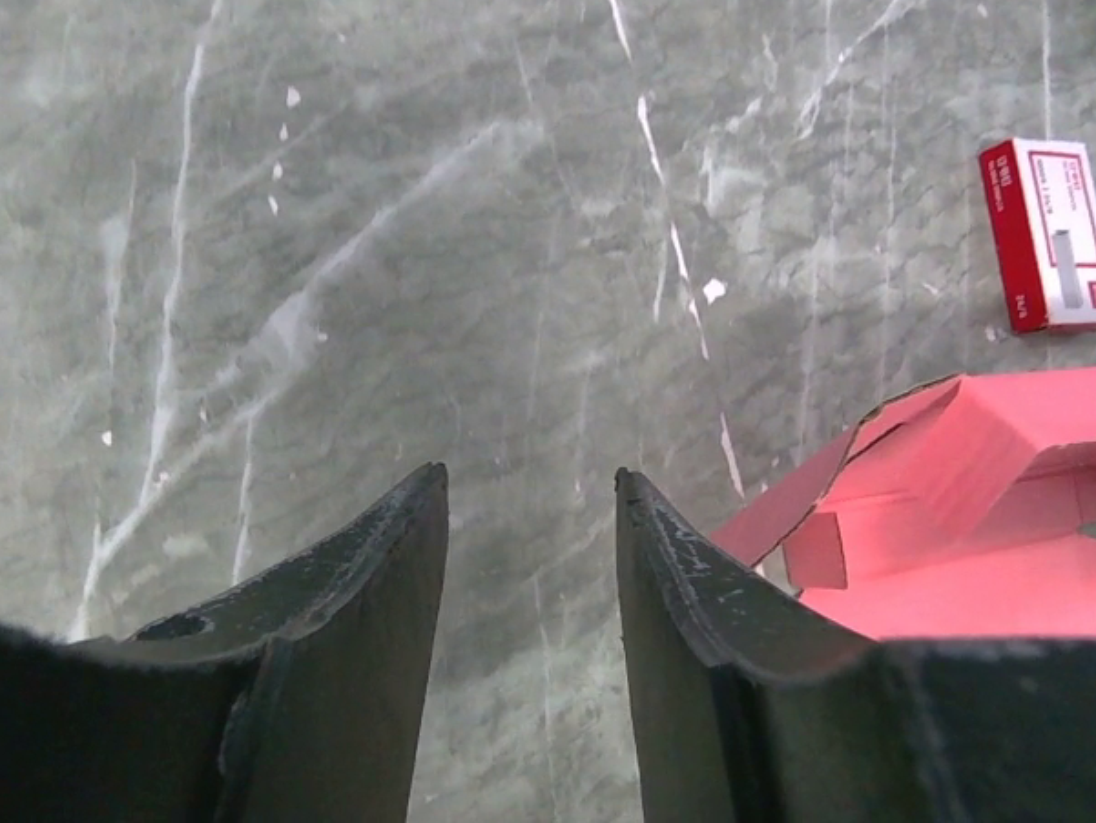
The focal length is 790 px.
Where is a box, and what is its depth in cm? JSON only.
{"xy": [1040, 192], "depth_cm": 27.4}
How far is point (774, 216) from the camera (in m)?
0.250
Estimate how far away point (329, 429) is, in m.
0.191
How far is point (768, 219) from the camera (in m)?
0.248
